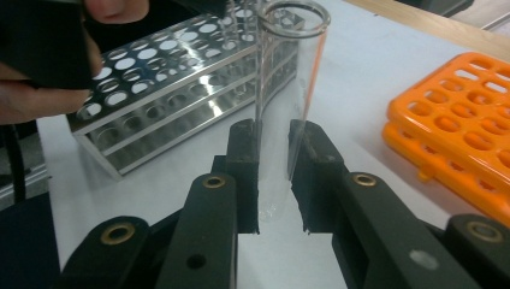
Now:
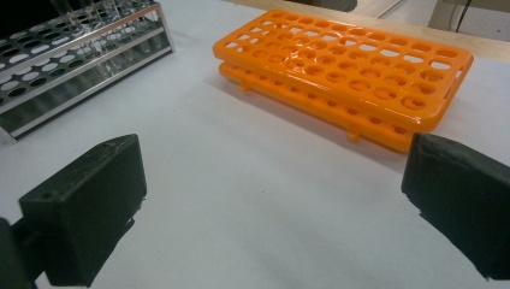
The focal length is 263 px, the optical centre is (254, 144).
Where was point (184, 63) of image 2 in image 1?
[318, 99]
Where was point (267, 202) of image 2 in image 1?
out of view
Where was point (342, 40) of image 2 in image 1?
out of view
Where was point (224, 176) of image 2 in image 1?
out of view
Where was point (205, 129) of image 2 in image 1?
hidden
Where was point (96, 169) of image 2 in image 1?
on the gripper
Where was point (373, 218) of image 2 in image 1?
out of view
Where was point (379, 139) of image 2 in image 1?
out of view
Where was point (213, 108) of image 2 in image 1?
hidden
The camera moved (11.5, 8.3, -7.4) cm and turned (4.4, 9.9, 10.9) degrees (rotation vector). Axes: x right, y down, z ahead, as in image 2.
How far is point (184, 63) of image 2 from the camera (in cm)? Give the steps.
In image 1: (318, 99)
Lens distortion: small
With the camera's turn undone = (318, 99) rotated by (-4.4, -9.9, -10.9) degrees = (264, 114)
Disparity in x = 264 - 184 = 80 px
Pixels from centre = 264 - 254 = 10 px
Depth = (focal length * move right - pixels from centre * move ahead) / disparity = (263 * 11.5 - 10 * (-7.4)) / 80 = (3024.5 - (-74)) / 80 = 3098.5 / 80 = 38.7 cm
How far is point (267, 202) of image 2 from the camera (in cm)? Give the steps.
In image 1: out of view, so can't triangulate
Estimated depth: about 21.4 cm
